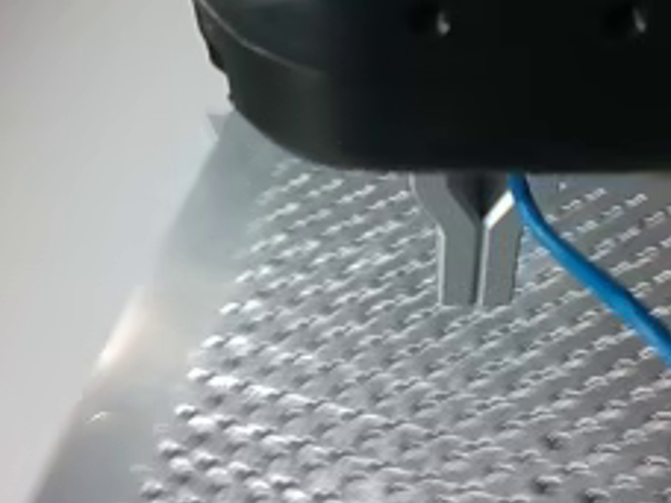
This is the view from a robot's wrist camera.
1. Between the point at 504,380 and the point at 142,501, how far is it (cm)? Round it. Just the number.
18
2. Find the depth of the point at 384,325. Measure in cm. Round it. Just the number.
43
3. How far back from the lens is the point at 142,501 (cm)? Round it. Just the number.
42
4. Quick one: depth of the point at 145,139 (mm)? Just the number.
578
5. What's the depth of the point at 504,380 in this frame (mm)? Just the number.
401
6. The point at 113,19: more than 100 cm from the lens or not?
nope
